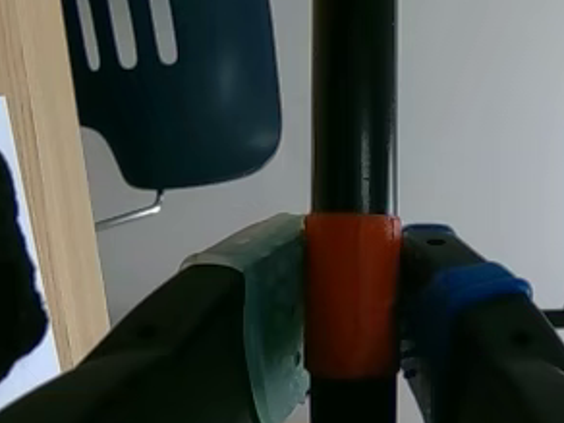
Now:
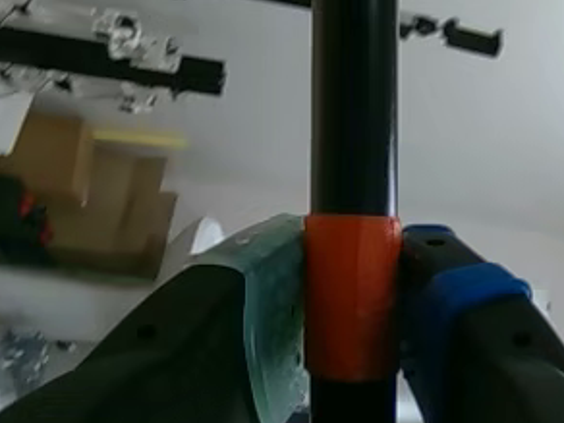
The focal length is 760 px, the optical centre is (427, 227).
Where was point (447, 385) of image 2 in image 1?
on the gripper
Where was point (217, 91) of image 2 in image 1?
hidden
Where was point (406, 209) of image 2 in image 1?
out of view
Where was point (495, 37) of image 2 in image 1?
out of view
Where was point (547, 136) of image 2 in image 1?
out of view
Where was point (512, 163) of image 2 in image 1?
out of view
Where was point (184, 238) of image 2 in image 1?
out of view
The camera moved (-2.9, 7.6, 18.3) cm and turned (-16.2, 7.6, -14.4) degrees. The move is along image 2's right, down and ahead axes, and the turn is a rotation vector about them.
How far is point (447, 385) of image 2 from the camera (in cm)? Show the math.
Match in image 1: it moves with the camera, so can't triangulate
Depth ≈ 9.8 cm
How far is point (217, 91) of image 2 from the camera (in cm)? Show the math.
Match in image 1: hidden, so can't triangulate
Depth ≈ 170.7 cm
